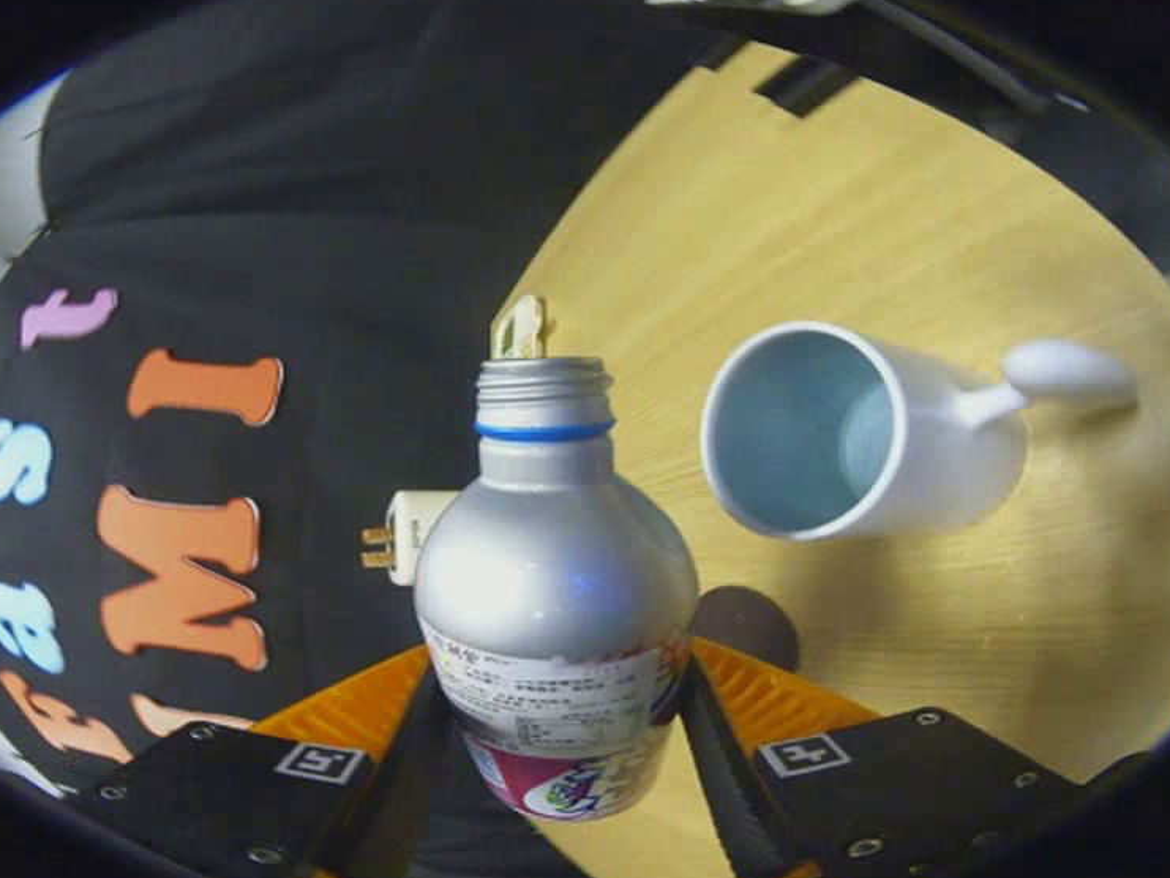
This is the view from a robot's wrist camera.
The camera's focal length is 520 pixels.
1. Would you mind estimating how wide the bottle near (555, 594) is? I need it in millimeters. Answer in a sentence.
A grasp on the bottle near (555, 594) requires a jaw opening of about 57 mm.
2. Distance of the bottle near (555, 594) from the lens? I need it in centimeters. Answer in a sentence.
The distance between the lens and the bottle near (555, 594) is 8.7 cm.
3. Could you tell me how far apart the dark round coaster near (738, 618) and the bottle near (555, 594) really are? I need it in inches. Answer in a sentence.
The distance from the dark round coaster near (738, 618) to the bottle near (555, 594) is 6.3 in.
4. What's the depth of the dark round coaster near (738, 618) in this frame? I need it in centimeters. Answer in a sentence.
Relative to the camera, the dark round coaster near (738, 618) sits at a depth of 21.1 cm.
